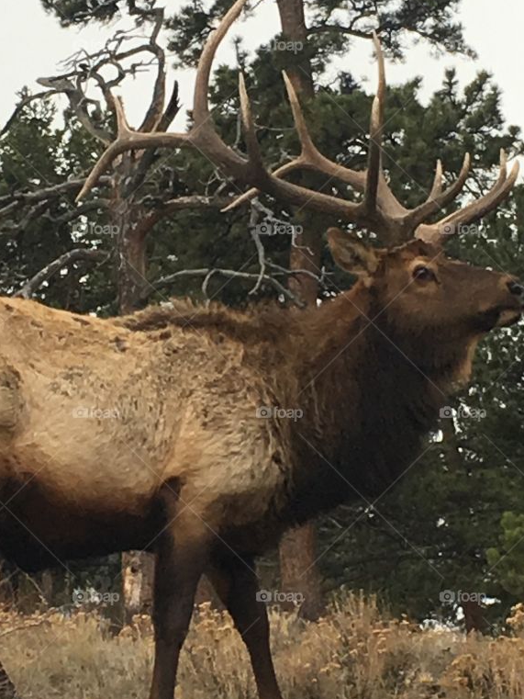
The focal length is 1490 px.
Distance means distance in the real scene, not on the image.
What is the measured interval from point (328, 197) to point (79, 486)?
2.24 meters

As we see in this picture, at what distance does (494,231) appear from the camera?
56.0ft

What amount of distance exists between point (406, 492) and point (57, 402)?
40.4 ft

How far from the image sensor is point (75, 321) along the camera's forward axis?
6630mm

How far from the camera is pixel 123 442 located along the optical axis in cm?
633

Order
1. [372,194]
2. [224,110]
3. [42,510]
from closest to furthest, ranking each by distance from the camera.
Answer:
[42,510] < [372,194] < [224,110]

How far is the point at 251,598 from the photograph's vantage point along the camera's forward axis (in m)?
6.72

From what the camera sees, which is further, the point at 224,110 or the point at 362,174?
the point at 224,110

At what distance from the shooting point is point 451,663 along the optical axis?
792 cm

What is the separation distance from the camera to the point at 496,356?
55.8ft

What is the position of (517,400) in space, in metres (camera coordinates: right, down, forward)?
(2.91, 0.59, 17.06)

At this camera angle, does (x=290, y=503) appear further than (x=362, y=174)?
No

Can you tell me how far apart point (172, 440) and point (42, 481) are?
0.61 meters

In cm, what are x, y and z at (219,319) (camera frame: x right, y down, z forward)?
(-20, -14, 700)

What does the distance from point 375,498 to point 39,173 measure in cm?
1017

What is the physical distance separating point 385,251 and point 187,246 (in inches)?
381

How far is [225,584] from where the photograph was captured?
6.74 meters

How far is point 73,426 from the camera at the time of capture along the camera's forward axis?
6.24 meters

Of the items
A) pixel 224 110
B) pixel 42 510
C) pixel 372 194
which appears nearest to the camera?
pixel 42 510

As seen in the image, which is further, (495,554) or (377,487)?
(495,554)

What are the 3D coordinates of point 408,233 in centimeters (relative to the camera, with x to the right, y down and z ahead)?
(74, -58, 752)

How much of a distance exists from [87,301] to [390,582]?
505cm

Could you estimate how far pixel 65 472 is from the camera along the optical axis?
617 cm
